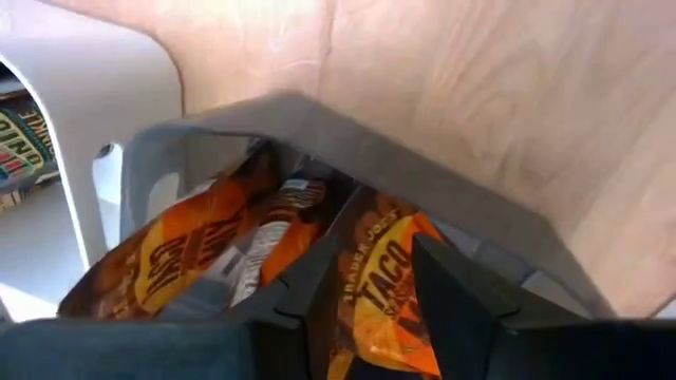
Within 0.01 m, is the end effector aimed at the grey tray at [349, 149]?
Nope
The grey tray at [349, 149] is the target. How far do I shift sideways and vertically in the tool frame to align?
It's 0.7 cm to the left and 2.5 cm up in the gripper's frame.
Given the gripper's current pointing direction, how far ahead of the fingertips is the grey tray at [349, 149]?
That'd be 4.1 cm.
